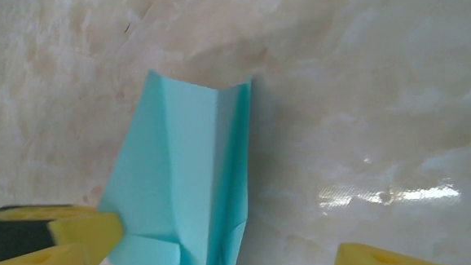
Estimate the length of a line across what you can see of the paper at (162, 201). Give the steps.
Physical size: about 8.4 cm
Opposite edges: (102, 195), (247, 210)
Size in pixels = sqrt((247 - 102)^2 + (210 - 195)^2) = 146 px
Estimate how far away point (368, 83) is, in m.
0.167
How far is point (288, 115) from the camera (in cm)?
19.4
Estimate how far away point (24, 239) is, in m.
0.142
